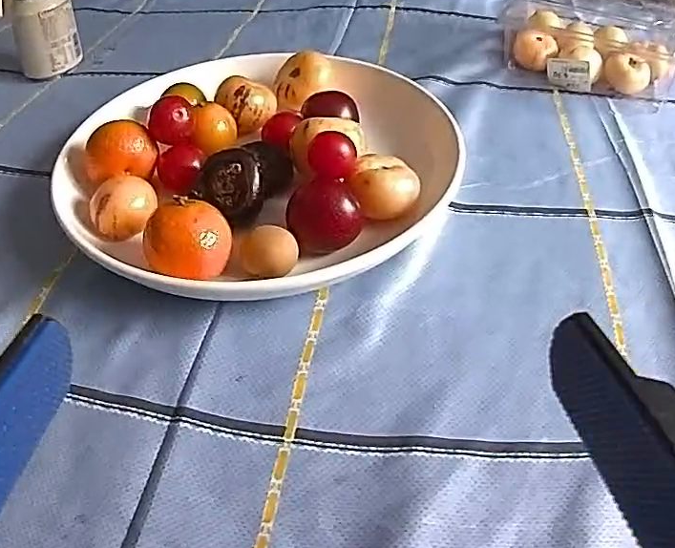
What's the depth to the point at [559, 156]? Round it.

40 cm.

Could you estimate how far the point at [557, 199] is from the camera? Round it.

Roughly 36 cm.

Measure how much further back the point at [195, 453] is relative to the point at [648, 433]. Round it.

About 17 cm.

